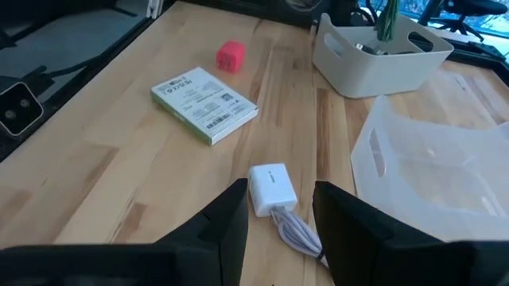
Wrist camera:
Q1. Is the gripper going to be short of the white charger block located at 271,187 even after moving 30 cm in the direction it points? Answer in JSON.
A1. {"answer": false}

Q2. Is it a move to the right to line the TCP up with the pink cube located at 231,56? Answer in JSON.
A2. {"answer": false}

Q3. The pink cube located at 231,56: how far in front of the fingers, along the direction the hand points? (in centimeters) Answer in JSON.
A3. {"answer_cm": 32.1}

